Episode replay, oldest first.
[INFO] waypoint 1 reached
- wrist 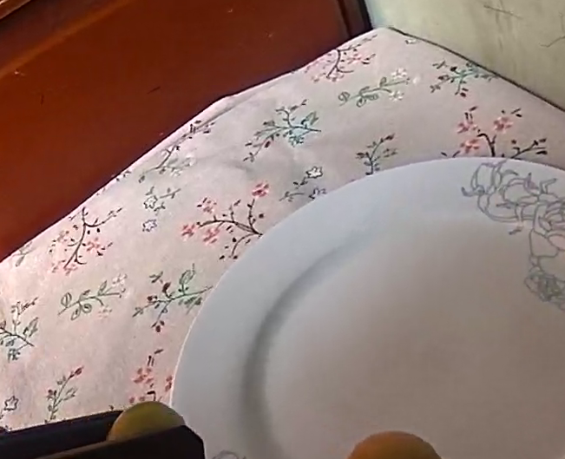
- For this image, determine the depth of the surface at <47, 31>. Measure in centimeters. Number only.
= 36.6
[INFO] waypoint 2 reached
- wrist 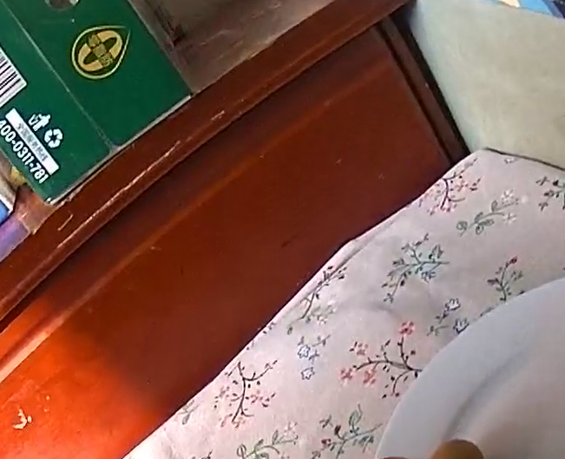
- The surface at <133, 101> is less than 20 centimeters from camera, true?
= no
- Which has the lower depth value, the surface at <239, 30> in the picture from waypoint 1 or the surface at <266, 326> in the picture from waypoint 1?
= surface at <266, 326> in the picture from waypoint 1
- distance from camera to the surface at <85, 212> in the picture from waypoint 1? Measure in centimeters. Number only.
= 40.5
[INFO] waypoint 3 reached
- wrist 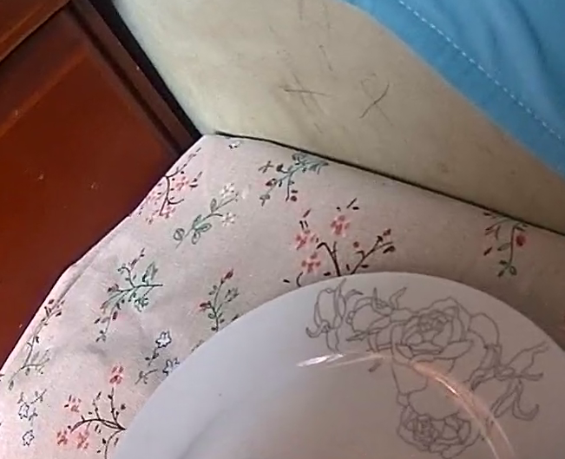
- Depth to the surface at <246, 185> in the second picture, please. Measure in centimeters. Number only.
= 43.7
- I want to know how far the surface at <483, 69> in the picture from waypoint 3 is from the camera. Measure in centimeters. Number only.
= 18.0
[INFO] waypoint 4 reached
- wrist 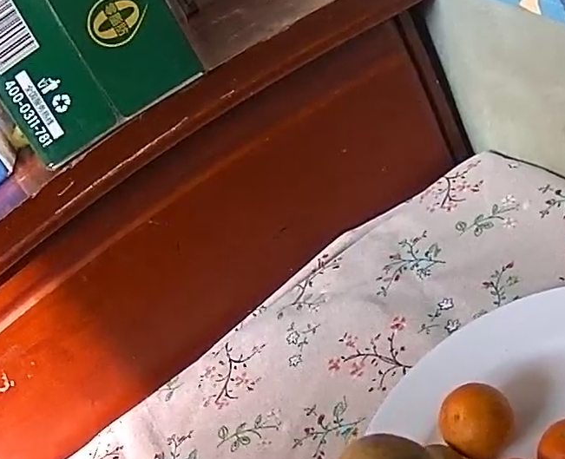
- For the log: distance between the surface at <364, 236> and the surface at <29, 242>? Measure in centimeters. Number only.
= 23.2
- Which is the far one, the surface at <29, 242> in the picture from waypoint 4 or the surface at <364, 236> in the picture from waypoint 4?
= surface at <364, 236> in the picture from waypoint 4
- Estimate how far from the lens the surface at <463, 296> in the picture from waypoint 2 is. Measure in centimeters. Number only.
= 36.5
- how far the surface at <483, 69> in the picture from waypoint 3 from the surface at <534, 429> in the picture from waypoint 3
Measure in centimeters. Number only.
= 10.7
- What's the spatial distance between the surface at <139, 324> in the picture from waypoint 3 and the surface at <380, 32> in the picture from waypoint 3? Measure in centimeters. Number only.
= 19.1
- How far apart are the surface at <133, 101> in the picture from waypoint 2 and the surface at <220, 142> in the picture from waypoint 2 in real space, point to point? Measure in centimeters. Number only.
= 6.9
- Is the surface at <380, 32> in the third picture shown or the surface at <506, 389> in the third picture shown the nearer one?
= surface at <506, 389> in the third picture shown
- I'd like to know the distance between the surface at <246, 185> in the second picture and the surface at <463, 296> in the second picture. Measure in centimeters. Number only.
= 16.3
